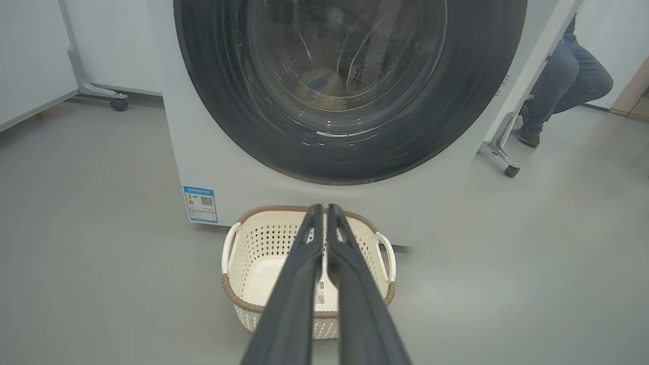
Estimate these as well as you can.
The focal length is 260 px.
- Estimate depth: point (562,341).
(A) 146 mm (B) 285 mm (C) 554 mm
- (C)
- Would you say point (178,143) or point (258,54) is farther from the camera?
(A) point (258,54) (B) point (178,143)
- (B)
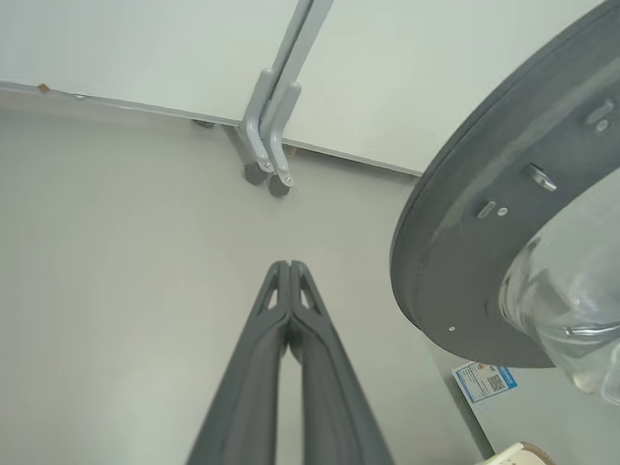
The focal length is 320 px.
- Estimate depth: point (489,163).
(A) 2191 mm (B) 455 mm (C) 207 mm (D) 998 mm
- (C)
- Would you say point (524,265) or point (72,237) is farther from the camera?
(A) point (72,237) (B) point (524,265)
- (A)
